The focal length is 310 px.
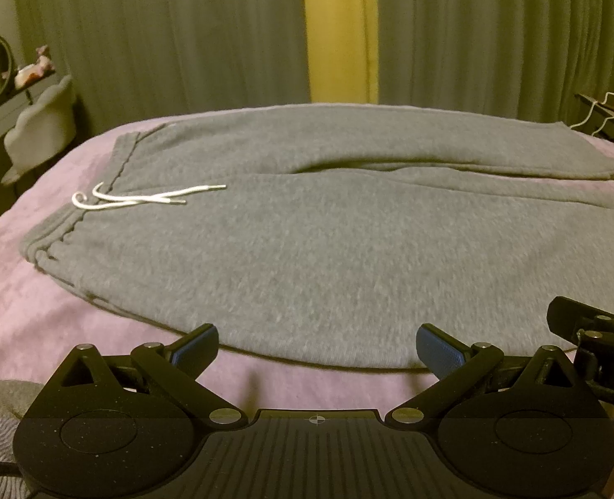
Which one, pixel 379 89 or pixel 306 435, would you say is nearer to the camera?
pixel 306 435

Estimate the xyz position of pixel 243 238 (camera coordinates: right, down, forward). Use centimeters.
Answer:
(-5.8, -1.0, 28.2)

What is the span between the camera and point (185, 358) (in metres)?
0.101

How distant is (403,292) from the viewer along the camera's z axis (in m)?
0.228

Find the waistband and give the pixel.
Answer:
[66,222]

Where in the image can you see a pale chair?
[42,131]

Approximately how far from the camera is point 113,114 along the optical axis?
3.936 feet

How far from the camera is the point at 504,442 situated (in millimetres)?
45

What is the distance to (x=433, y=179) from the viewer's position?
35.4 cm

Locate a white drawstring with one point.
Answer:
(145, 199)

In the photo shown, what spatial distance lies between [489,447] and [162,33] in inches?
57.33

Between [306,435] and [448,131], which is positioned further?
[448,131]

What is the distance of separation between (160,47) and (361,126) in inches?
43.00

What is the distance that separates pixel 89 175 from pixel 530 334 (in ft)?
2.159

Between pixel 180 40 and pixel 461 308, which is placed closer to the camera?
pixel 461 308

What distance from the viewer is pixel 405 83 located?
1087 mm

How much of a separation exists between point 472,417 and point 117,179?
1.675 ft

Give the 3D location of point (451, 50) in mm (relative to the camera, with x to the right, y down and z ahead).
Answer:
(571, -808, 958)

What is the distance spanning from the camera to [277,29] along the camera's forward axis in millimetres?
952

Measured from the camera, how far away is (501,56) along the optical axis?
92.0 cm

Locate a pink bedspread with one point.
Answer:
(66,321)
